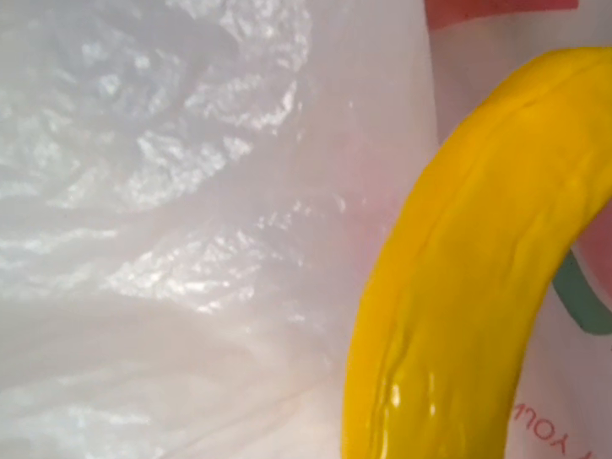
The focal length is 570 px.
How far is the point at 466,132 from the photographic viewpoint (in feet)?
0.29

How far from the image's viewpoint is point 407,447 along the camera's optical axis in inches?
3.33

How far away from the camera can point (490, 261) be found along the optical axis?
83mm

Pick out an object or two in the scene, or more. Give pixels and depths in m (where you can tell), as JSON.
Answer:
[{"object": "yellow banana", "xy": [473, 245], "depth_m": 0.084}, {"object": "plastic bag", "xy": [38, 115]}]

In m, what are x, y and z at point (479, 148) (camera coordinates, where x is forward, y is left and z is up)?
(0.085, -0.028, 0.012)

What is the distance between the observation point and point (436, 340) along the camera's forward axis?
0.276 ft

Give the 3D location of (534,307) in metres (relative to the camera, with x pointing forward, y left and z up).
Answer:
(0.086, -0.037, -0.012)

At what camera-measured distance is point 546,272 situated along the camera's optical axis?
8.5 cm

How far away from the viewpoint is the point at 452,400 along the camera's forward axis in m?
0.08

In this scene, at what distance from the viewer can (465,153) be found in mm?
86

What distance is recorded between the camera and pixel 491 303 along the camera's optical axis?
0.08 m
